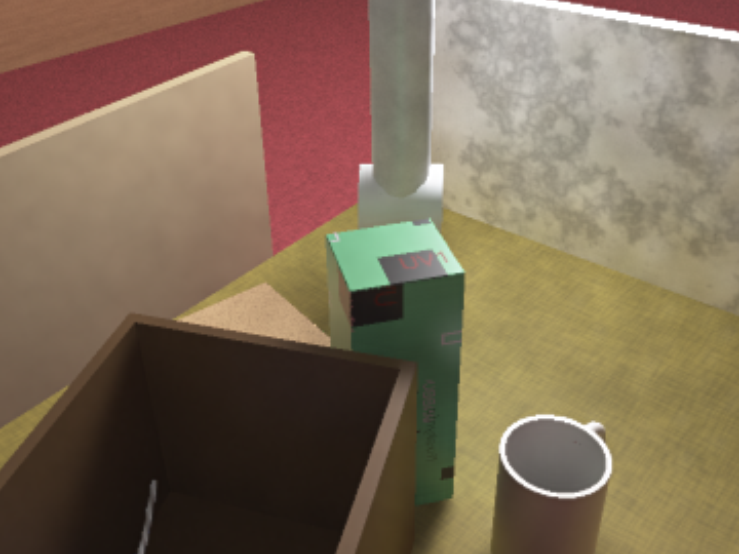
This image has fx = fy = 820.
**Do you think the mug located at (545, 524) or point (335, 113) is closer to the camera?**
mug located at (545, 524)

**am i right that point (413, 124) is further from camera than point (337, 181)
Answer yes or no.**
no

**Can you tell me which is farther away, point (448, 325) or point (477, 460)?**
point (477, 460)

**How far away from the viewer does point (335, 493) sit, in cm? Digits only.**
59.1

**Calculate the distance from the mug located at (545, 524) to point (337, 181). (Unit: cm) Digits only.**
201.0

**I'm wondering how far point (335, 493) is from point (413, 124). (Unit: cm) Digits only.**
32.1

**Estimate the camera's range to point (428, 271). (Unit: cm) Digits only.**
52.3

